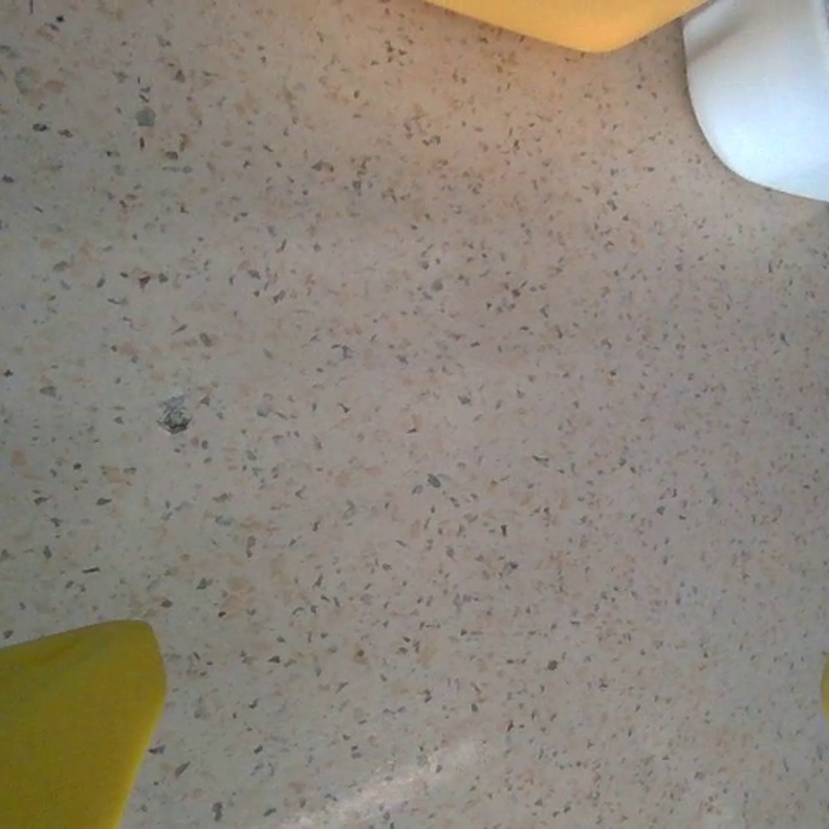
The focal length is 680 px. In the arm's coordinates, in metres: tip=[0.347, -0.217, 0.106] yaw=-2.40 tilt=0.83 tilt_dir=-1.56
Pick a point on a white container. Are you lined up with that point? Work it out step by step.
White container: pixel (783, 113)
Spot straight below the gripper: (275, 584)
Error right in the picture ~ 0.157 m
Error up in the picture ~ 0.156 m
Picture right, in the arm's axes = (cos(yaw), sin(yaw)) = (cos(-2.40), sin(-2.40)) = (-0.737, -0.675)
Picture up, in the arm's axes = (-sin(yaw), cos(yaw)) = (0.675, -0.737)
Move = error right * picture right + error up * picture up = 0.157 * (-0.737, -0.675) + 0.156 * (0.675, -0.737) = (-0.010, -0.221) m
New position = tip + move = (0.347, -0.217) + (-0.010, -0.221) = (0.337, -0.438) m
Length of the move = sqrt((-0.010)**2 + (-0.221)**2) = 0.221 m
Lined up (within 0.02 m)? 0.221 >= 0.02, so no
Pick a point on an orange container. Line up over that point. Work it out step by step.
Orange container: pixel (579, 25)
Spot straight below the gripper: (275, 584)
Error right in the picture ~ 0.080 m
Error up in the picture ~ 0.169 m
Picture right, in the arm's axes = (cos(yaw), sin(yaw)) = (cos(-2.40), sin(-2.40)) = (-0.737, -0.675)
Picture up, in the arm's axes = (-sin(yaw), cos(yaw)) = (0.675, -0.737)
Move = error right * picture right + error up * picture up = 0.080 * (-0.737, -0.675) + 0.169 * (0.675, -0.737) = (0.055, -0.179) m
New position = tip + move = (0.347, -0.217) + (0.055, -0.179) = (0.402, -0.396) m
Length of the move = sqrt(0.055**2 + (-0.179)**2) = 0.187 m
Lined up already (within 0.02 m)? 0.187 >= 0.02, so no
